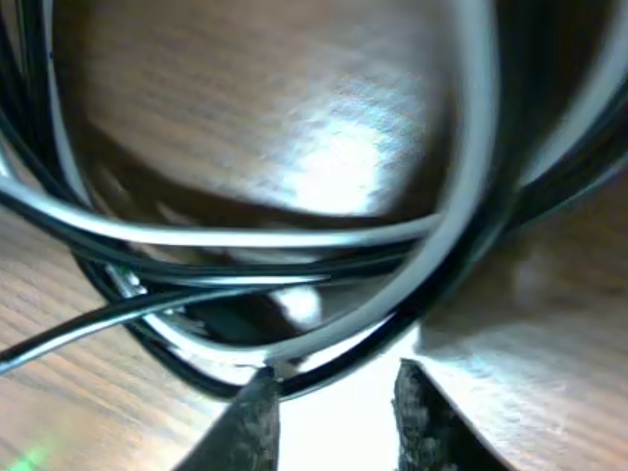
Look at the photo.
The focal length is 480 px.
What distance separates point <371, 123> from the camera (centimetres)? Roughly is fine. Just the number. 8
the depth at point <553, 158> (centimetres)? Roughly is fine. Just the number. 7
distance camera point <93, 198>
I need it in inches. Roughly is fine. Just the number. 5
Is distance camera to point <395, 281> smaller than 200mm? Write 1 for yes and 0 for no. 1
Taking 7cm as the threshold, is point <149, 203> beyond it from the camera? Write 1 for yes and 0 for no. 1
